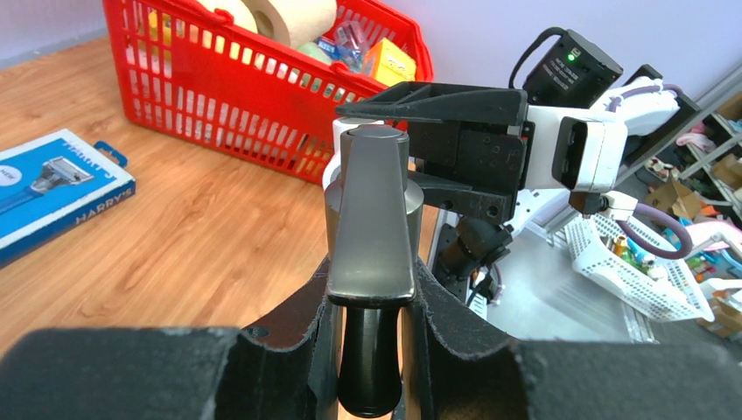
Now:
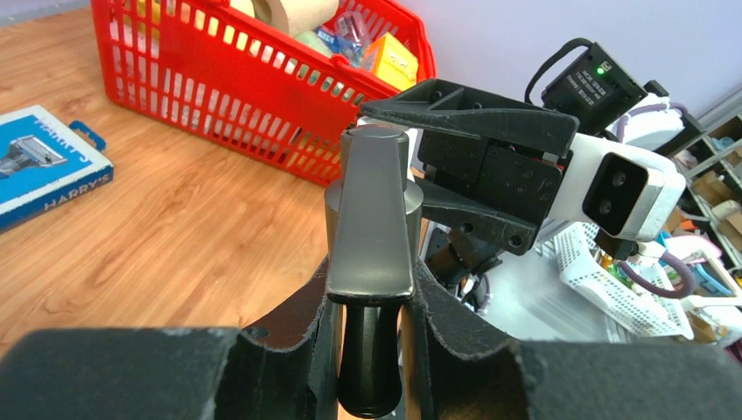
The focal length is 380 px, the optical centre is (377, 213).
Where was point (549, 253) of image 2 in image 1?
[560, 243]
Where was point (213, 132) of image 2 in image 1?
[225, 144]
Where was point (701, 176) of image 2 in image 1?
[720, 160]
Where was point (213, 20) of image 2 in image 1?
[219, 39]
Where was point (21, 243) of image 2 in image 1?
[57, 255]
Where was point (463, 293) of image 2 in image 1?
[474, 285]
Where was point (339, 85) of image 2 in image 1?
[341, 90]
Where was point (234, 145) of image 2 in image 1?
[246, 155]
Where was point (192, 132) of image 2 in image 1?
[205, 145]
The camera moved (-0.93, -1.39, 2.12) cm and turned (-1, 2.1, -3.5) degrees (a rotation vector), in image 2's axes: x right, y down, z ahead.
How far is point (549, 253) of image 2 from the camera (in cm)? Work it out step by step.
In image 1: (560, 243)
Lens distortion: small
With the camera's turn undone = (560, 243) rotated by (1, -2.1, 3.5) degrees = (541, 246)
Disparity in x = 541 - 549 = -8 px, too small to triangulate
Depth by eye ≈ 93.5 cm
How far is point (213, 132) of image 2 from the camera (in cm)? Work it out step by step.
In image 1: (225, 144)
Lens distortion: small
With the camera's turn undone = (225, 144) rotated by (1, -2.1, 3.5) degrees = (213, 126)
Disparity in y = 126 - 132 = -6 px, too small to triangulate
Depth by eye ≈ 57.4 cm
